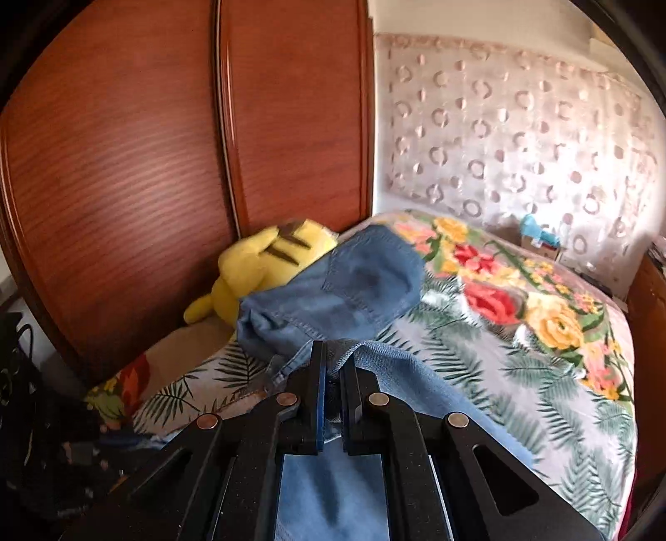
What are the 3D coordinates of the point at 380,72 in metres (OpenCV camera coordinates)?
(0.404, -1.716, 1.519)

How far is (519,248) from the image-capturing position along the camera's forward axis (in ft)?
3.432

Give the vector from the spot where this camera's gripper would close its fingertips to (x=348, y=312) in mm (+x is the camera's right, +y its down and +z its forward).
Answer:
(23, -2, 207)

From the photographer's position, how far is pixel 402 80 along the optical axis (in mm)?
1456

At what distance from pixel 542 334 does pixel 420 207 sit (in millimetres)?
1557

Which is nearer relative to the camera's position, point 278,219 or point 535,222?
point 278,219

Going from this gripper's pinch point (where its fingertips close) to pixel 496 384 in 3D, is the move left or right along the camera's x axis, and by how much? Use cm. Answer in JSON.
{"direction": "right", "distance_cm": 22.6}

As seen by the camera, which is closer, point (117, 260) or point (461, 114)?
point (117, 260)

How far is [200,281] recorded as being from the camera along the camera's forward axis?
2.449ft

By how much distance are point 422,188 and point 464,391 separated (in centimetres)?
192.2

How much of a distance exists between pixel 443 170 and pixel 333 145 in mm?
1173

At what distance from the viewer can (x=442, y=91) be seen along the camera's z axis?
4.364ft

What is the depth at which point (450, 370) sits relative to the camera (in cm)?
30.9

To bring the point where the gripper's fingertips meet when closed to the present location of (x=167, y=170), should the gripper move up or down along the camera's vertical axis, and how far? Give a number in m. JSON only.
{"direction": "up", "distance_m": 0.339}

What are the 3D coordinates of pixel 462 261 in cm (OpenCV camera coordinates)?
(54.3, -10.1, 96.1)

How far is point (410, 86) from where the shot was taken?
145.3cm

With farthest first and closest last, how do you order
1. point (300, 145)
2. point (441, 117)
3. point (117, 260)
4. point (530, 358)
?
point (441, 117) → point (300, 145) → point (117, 260) → point (530, 358)

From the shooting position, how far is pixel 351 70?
2.605 ft

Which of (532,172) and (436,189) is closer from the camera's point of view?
(532,172)

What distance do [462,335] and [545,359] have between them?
0.526 feet

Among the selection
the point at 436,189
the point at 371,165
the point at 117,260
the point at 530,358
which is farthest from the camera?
the point at 436,189

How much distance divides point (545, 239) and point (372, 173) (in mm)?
1271

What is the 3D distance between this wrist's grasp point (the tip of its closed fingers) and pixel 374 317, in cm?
21.5

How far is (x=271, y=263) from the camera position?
0.614 meters

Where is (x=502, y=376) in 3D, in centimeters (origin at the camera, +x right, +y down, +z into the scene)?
(24.2, 12.6, 28.7)

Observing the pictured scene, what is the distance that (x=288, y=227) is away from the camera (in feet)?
2.269

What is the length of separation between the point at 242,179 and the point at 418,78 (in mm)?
1671
